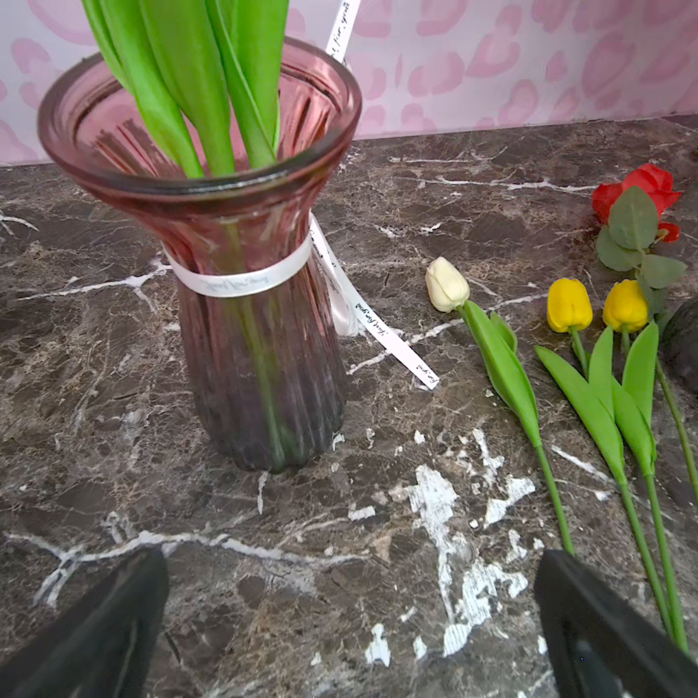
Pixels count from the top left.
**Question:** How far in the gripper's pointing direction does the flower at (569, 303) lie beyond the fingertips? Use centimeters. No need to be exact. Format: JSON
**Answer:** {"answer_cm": 25}

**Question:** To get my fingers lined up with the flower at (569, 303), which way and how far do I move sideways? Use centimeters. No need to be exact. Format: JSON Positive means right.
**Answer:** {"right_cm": 19}

